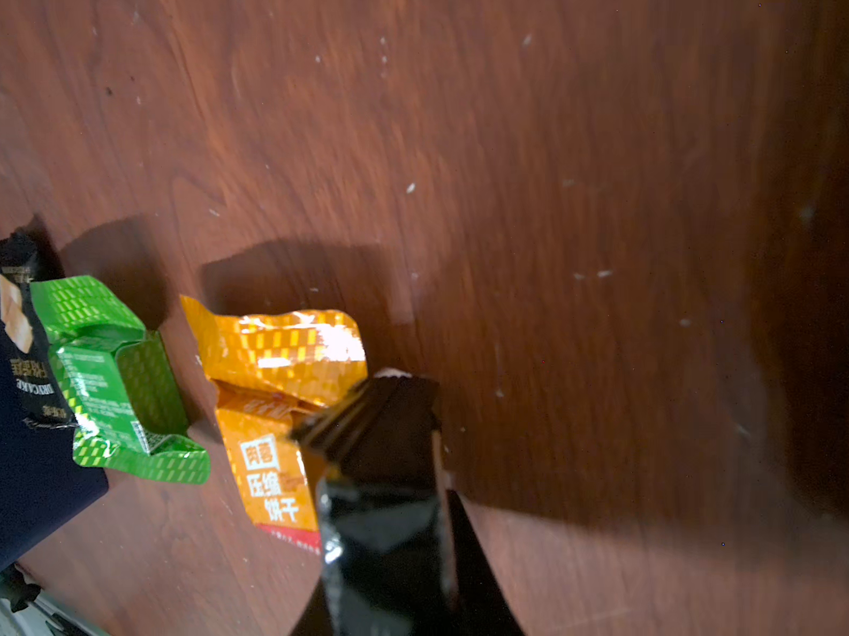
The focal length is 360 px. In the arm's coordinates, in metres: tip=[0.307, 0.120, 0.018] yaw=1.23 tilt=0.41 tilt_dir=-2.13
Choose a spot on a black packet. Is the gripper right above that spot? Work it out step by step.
Black packet: at (13, 267)
Spot straight below the gripper: (424, 495)
Offset right in the image ≈ -0.170 m
Offset up in the image ≈ 0.046 m
Image right, in the arm's axes = (cos(yaw), sin(yaw)) = (cos(1.23), sin(1.23)) = (0.334, 0.942)
Image up, in the arm's axes = (-sin(yaw), cos(yaw)) = (-0.942, 0.334)
Move = offset right × image right + offset up × image up = -0.170 × (0.334, 0.942) + 0.046 × (-0.942, 0.334) = (-0.100, -0.145) m
Goal = tip + move = (0.307, 0.120) + (-0.100, -0.145) = (0.207, -0.025) m
Distance to move = √((-0.100)² + (-0.145)²) = 0.176 m
Lined up (within 0.02 m)? 0.176 ≥ 0.02, so no
